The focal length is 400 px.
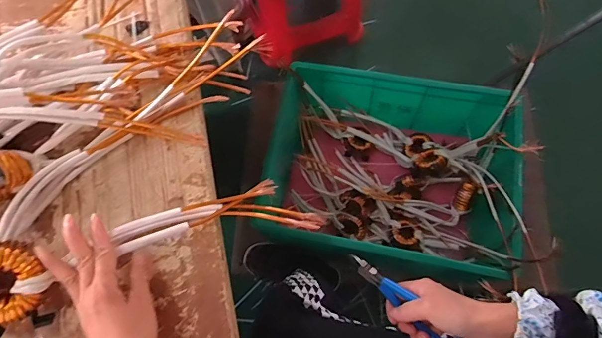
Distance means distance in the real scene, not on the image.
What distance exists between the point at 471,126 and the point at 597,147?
0.800m

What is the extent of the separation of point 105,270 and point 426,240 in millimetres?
718

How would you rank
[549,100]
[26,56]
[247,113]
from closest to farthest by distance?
[26,56]
[247,113]
[549,100]

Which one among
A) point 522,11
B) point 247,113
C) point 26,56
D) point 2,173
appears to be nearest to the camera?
point 2,173

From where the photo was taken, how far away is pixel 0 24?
1.869 ft

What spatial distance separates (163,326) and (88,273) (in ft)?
0.306

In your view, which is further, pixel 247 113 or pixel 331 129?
pixel 247 113

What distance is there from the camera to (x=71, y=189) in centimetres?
47.3

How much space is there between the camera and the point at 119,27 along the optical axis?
0.555m

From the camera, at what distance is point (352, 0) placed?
1206 mm

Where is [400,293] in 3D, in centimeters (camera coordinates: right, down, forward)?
(11.7, 14.6, 46.5)

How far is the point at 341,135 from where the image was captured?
1.043 metres

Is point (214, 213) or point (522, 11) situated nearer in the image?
point (214, 213)

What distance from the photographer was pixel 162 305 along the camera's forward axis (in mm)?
419

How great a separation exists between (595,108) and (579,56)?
0.701ft

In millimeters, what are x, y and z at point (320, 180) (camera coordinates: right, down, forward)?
(49, 28, 1007)

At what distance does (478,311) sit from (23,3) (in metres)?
0.728

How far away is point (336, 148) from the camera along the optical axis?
3.465ft

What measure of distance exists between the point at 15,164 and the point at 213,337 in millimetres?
279

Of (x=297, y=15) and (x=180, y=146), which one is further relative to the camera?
(x=297, y=15)

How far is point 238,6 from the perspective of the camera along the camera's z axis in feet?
4.027

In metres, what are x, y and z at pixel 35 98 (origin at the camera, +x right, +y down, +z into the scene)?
(-0.267, -0.071, 0.398)

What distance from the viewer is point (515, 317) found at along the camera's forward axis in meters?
0.395
